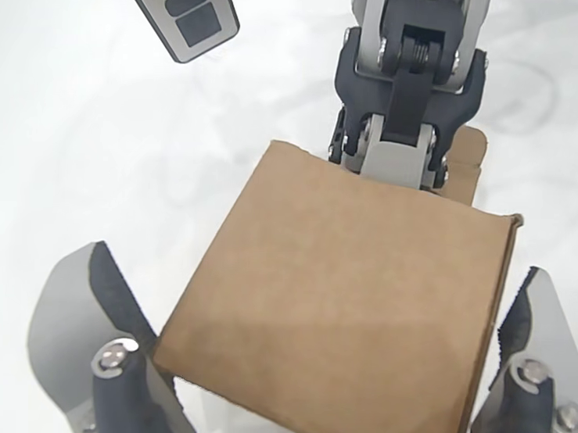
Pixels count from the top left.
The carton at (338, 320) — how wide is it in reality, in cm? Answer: 8.2cm
